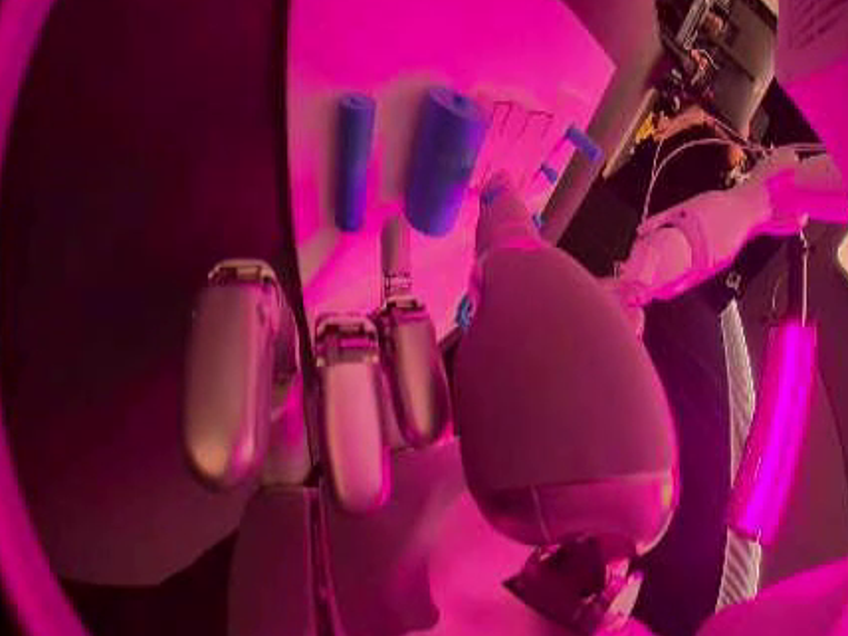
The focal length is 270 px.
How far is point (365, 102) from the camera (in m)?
0.090
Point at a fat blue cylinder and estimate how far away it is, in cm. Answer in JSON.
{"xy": [452, 127], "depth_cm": 11.1}
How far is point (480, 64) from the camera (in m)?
0.133
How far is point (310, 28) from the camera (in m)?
0.066
